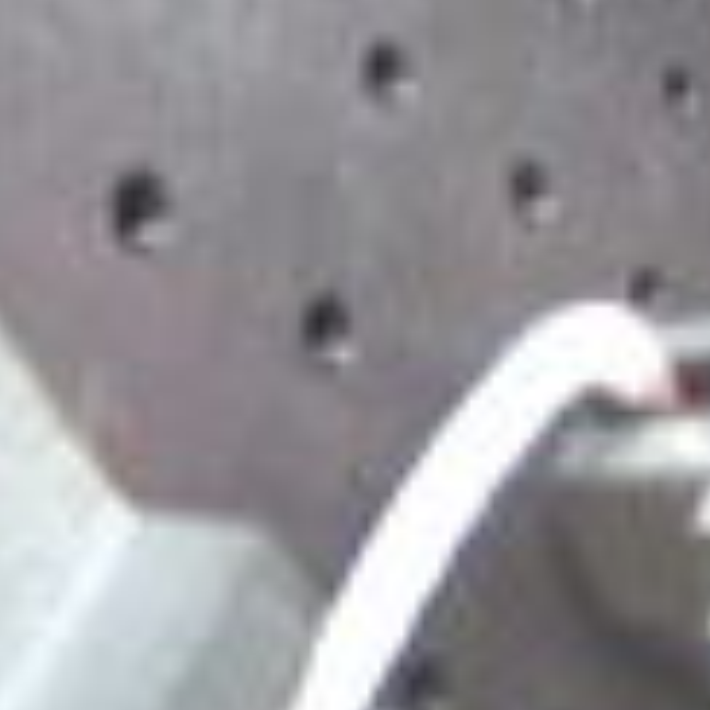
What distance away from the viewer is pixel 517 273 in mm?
152

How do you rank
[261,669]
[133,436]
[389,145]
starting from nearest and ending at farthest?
1. [261,669]
2. [133,436]
3. [389,145]

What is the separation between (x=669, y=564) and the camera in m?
0.127

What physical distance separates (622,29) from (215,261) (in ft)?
0.234

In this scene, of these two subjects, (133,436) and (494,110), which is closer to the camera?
(133,436)

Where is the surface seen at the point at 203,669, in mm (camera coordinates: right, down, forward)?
(-12, 18, 92)

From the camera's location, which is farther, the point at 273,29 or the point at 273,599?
the point at 273,29

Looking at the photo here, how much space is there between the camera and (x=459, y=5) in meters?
0.148

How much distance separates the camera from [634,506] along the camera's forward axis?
4.98 inches

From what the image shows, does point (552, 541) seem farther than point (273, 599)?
Yes

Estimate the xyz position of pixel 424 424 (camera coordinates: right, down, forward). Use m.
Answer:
(0.008, 0.006, 0.142)

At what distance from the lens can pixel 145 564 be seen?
0.349 feet

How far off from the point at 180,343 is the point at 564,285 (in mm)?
57

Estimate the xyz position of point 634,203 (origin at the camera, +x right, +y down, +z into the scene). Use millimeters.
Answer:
(39, -16, 166)

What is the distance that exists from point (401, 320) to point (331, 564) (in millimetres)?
23

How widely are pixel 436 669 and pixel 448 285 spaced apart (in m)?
0.034

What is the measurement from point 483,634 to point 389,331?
0.101 feet

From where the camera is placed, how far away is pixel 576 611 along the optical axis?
0.516 ft

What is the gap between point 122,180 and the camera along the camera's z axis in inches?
4.93

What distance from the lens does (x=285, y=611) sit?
96 mm

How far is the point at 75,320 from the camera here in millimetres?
116

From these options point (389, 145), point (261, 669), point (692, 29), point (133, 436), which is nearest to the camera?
point (261, 669)
